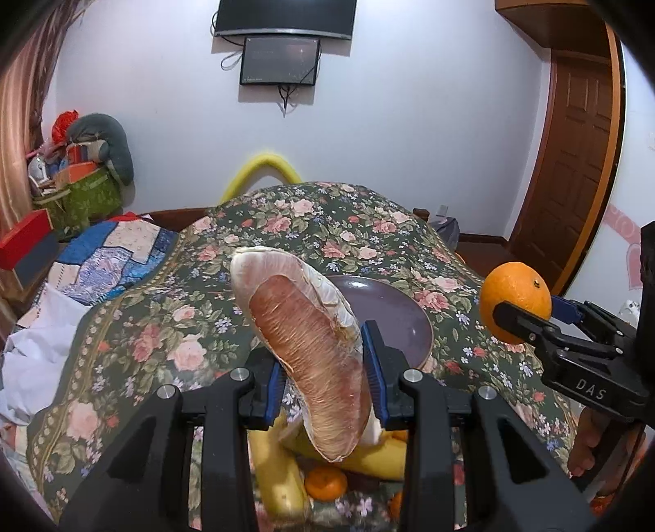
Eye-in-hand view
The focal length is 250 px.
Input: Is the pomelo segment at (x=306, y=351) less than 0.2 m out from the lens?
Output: Yes
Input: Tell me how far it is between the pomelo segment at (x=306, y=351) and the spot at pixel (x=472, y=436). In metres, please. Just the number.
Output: 0.067
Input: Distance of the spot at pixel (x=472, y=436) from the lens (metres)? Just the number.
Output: 0.053
